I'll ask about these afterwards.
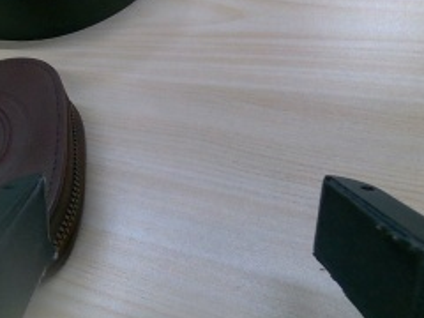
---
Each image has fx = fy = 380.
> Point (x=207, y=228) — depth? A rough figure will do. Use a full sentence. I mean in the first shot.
The z-distance from the camera to point (x=207, y=228) is 6 in.
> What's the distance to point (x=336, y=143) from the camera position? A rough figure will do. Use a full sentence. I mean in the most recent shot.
Looking through the camera, point (x=336, y=143) is about 7 in away.
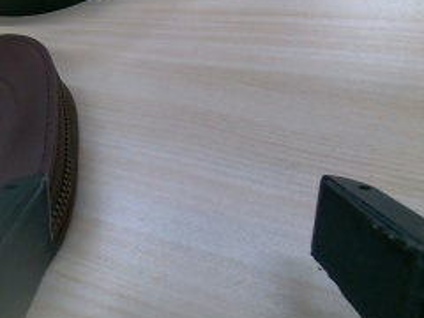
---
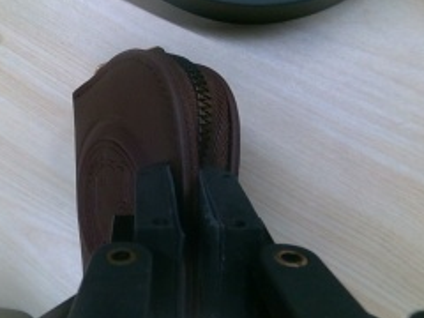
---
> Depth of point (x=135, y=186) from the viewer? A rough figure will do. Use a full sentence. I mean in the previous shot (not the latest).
Point (x=135, y=186) sits 6 in from the camera.
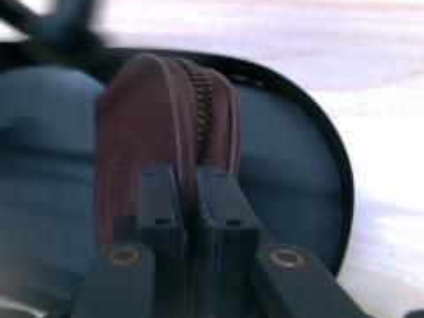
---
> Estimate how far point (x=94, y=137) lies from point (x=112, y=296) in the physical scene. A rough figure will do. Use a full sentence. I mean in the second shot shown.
A string stretched from point (x=112, y=296) to point (x=94, y=137) would measure 3 in.
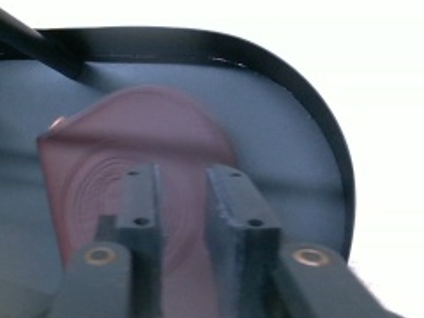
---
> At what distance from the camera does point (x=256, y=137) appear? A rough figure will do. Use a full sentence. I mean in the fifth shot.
Looking through the camera, point (x=256, y=137) is about 7 in away.
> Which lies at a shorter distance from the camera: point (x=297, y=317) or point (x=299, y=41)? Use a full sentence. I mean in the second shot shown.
Between point (x=299, y=41) and point (x=297, y=317), the nearer to the camera turns out to be point (x=297, y=317).
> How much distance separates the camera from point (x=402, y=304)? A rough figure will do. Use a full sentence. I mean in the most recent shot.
Looking through the camera, point (x=402, y=304) is about 6 in away.
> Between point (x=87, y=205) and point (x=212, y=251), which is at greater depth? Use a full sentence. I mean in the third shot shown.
Comparing point (x=212, y=251) and point (x=87, y=205), the more distant object is point (x=87, y=205).
